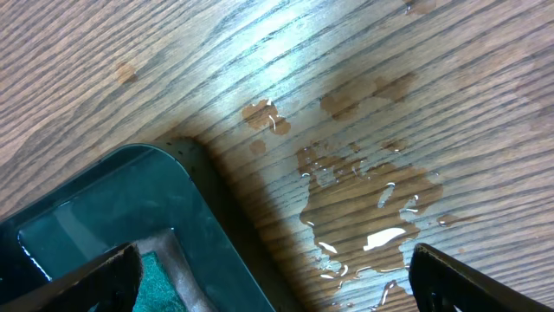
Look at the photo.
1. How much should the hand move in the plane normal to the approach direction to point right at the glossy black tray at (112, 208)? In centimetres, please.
11.1 to the left, 4.1 down
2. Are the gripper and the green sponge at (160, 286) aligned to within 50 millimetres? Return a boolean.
false
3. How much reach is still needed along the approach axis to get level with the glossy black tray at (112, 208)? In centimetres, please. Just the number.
8.6
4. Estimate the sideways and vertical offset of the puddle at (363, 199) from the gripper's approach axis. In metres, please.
0.052 to the right, 0.022 down
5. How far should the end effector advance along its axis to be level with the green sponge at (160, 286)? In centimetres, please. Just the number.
5.0
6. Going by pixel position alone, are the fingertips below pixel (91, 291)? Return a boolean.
false
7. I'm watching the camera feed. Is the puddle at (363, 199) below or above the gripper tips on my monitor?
above
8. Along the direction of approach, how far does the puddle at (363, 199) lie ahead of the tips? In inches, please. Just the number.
2.7
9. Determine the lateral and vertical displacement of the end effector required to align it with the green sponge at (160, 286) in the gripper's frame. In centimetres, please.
7.0 to the left, 7.4 down
